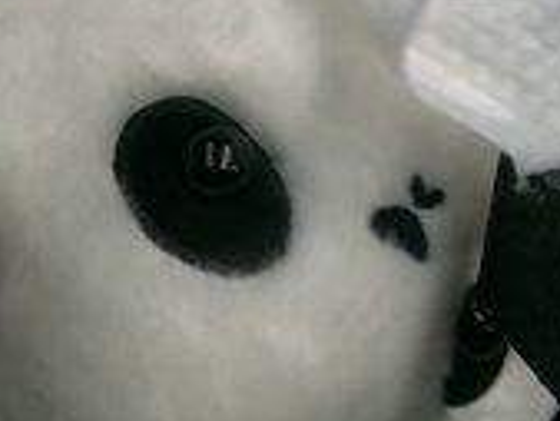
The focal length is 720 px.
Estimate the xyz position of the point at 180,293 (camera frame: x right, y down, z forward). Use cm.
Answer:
(-1.4, 1.1, 10.1)

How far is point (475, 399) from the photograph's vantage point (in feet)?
0.33

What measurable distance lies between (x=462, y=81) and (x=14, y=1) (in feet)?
0.23

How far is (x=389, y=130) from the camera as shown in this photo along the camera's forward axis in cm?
10.0

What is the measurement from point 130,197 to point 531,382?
5.8 cm

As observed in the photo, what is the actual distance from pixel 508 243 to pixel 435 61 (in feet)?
0.09

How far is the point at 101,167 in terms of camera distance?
103mm

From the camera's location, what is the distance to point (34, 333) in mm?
90

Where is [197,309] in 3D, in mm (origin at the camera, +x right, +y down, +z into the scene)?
(-12, 14, 101)

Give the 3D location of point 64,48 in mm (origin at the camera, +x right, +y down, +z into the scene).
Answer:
(-33, -25, 105)

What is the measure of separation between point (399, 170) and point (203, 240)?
0.093 feet

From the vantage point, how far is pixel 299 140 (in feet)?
0.34

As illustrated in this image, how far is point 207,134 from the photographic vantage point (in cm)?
10.1

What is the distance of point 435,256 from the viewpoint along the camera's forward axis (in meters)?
0.09

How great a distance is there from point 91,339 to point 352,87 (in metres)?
0.05

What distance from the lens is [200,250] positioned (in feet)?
0.33

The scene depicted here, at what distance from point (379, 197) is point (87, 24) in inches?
1.98

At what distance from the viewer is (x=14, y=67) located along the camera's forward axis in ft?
0.31
